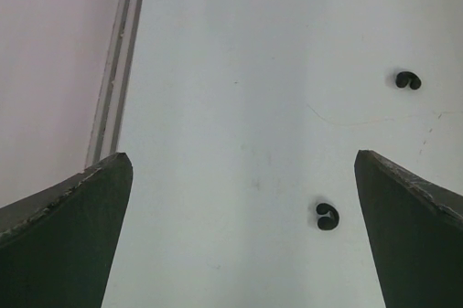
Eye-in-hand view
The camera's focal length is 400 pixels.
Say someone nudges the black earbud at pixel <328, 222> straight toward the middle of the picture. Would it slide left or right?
left
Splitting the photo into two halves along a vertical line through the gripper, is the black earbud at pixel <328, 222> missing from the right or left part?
left
